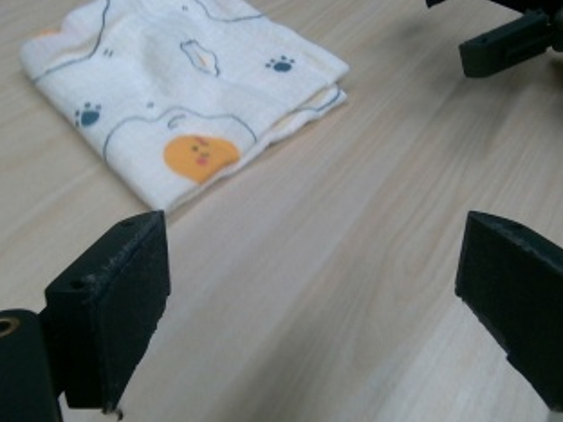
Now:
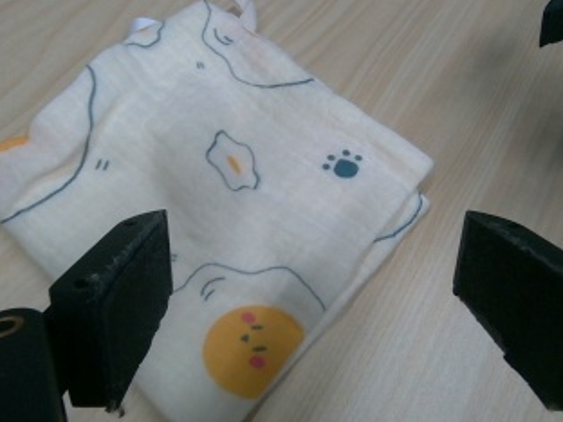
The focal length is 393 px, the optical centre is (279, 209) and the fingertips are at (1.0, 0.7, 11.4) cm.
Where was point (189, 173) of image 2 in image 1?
[167, 53]
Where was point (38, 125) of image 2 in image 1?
[68, 20]
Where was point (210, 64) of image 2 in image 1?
[192, 7]
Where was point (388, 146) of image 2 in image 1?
[315, 55]
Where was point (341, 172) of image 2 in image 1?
[279, 68]
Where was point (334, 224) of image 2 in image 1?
[270, 96]
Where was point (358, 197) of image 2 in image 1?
[289, 82]
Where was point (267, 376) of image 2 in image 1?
[208, 170]
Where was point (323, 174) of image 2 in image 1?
[266, 69]
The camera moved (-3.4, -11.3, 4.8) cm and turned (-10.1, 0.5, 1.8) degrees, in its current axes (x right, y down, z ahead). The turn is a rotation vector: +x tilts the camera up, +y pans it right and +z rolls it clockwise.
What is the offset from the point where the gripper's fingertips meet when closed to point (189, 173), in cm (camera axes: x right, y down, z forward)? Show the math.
In image 1: (167, 53)
Lens distortion: small
Without the rotation = (167, 53) rotated by (10.1, -0.5, -1.8) degrees = (146, -31)
Shift in y = -31 - 173 = -204 px
Pixels from centre = -31 - 209 = -240 px
Depth = (focal length · move down - pixels from centre · move ahead) / shift = (393 · (-11.3) - (-240) · 4.8) / (-204) = (-4440.9 - (-1152)) / (-204) = -3288.9 / (-204) = 16.1 cm
Right of the camera = (x - centre x) · depth / focal length = (189 - 279) · 16.1 / 393 = -3.7 cm
Down from the camera = (y - centre y) · depth / focal length = (173 - 209) · 16.1 / 393 = -1.5 cm
From the fingertips = (right, down, depth) - fingertips = (-3.7, -1.5, 16.1) - (1.0, 0.7, 11.4) = (-4.7, -2.2, 4.7) cm
Between the fingers? no
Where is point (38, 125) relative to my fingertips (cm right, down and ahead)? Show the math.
In image 1: (68, 20)
Lens distortion: small
Without the rotation = (68, 20) rotated by (10.1, -0.5, -1.8) degrees = (32, -68)
Shift in y = -68 - 125 = -193 px
Pixels from centre = -68 - 209 = -277 px
Depth = (focal length · move down - pixels from centre · move ahead) / shift = (393 · (-11.3) - (-277) · 4.8) / (-193) = (-4440.9 - (-1329.6)) / (-193) = -3111.3 / (-193) = 16.1 cm
Right of the camera = (x - centre x) · depth / focal length = (38 - 279) · 16.1 / 393 = -9.9 cm
Down from the camera = (y - centre y) · depth / focal length = (125 - 209) · 16.1 / 393 = -3.4 cm
From the fingertips = (right, down, depth) - fingertips = (-9.9, -3.4, 16.1) - (1.0, 0.7, 11.4) = (-10.9, -4.1, 4.7) cm
Between the fingers? no
